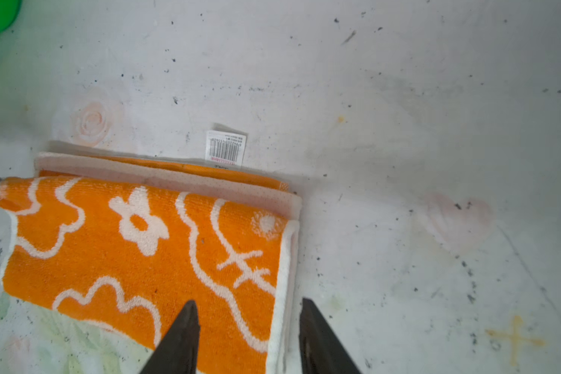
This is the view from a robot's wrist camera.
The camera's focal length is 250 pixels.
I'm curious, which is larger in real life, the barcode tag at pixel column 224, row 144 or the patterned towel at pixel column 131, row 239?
The patterned towel
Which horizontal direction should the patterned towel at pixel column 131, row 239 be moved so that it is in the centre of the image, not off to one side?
Right
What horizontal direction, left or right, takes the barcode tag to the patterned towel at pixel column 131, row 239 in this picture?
Left
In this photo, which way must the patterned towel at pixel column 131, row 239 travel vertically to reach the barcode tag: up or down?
Up
